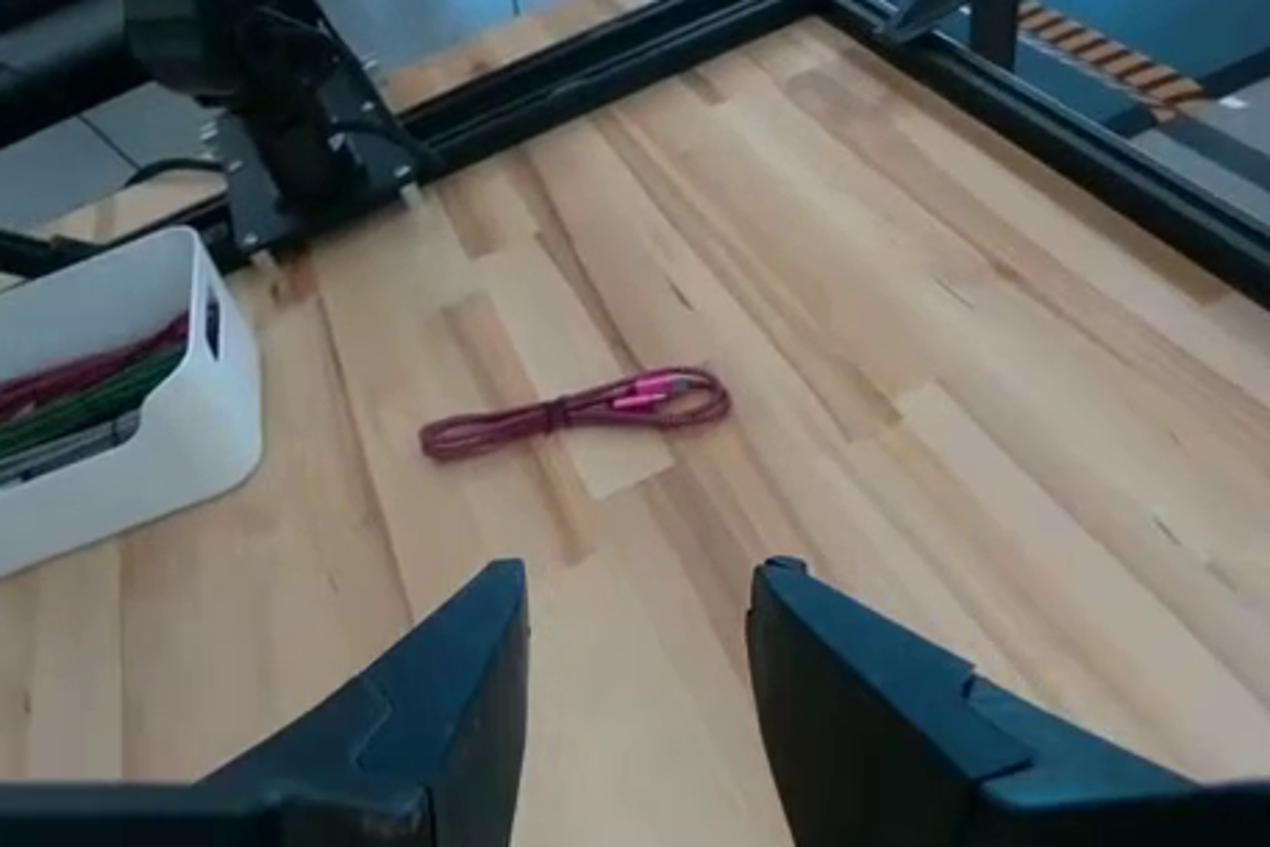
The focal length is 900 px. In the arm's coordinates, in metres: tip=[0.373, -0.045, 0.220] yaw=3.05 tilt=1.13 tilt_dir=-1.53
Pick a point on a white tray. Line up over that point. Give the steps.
White tray: at (126, 476)
Going straight down, the gripper lands: below the picture
Error right in the picture ≈ -0.283 m
Error up in the picture ≈ 0.225 m
Picture right, in the arm's axes = (cos(yaw), sin(yaw)) = (cos(3.05), sin(3.05)) = (-0.996, 0.091)
Picture up, in the arm's axes = (-sin(yaw), cos(yaw)) = (-0.091, -0.996)
Move = error right × picture right + error up × picture up = -0.283 × (-0.996, 0.091) + 0.225 × (-0.091, -0.996) = (0.261, -0.250) m
New position = tip + move = (0.373, -0.045) + (0.261, -0.250) = (0.634, -0.295) m
Distance to move = √(0.261² + (-0.250)²) = 0.361 m
Lined up before the move (within 0.02 m)? 0.361 ≥ 0.02, so no
